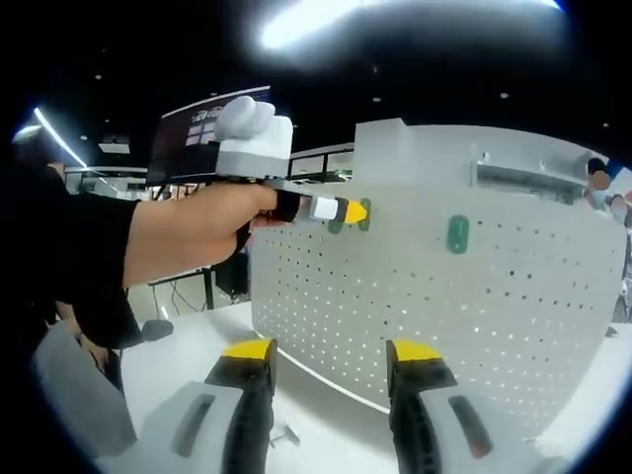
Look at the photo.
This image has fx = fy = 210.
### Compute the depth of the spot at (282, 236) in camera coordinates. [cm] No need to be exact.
40 cm

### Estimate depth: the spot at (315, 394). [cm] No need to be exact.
31 cm

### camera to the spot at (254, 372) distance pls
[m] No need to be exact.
0.07 m

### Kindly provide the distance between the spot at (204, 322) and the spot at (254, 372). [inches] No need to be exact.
22 in

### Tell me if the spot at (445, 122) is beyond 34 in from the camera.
yes

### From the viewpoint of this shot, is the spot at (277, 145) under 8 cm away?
no

